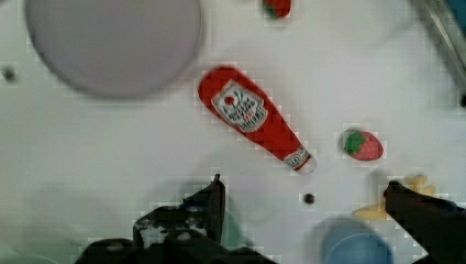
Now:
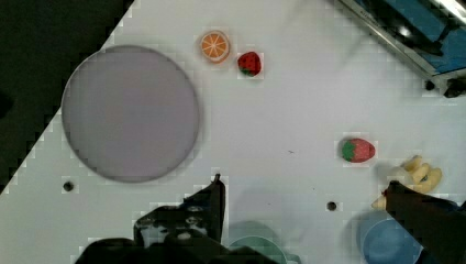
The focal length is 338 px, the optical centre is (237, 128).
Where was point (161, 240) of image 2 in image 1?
on the gripper
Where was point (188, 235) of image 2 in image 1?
on the gripper
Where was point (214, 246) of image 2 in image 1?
on the gripper
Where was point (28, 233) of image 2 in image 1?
out of view
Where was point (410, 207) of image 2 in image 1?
on the gripper
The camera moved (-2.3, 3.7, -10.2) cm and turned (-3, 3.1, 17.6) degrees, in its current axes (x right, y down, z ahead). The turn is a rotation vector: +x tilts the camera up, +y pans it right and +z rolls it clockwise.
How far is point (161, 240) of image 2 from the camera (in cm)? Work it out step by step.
In image 1: it moves with the camera, so can't triangulate
Estimated depth ≈ 10.4 cm
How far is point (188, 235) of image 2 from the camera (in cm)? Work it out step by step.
In image 1: it moves with the camera, so can't triangulate
Estimated depth ≈ 10.0 cm
